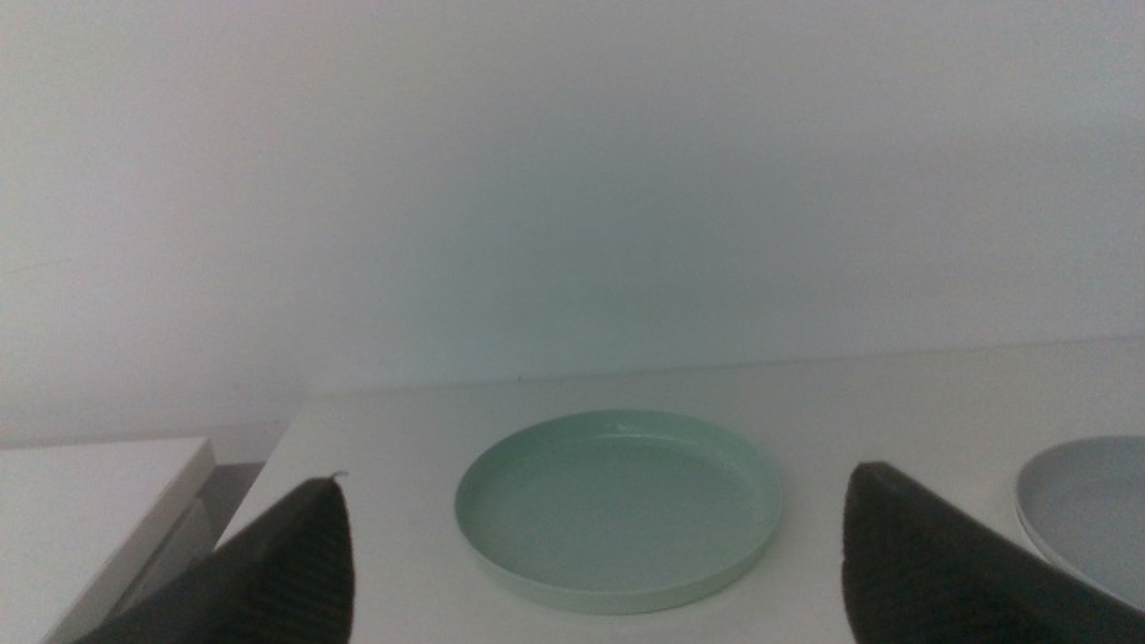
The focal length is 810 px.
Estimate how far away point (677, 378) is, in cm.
64.1
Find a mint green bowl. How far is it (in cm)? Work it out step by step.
Location: (623, 510)
Opposite edges: (457, 512), (780, 512)
Size in the image = 780 - 457 = 323 px
Real size: about 18.1 cm
Depth = focal length * real size / size in the image = 810 * 18.1 / 323 = 45.4 cm
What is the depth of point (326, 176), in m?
0.585
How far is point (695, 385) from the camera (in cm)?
62.7
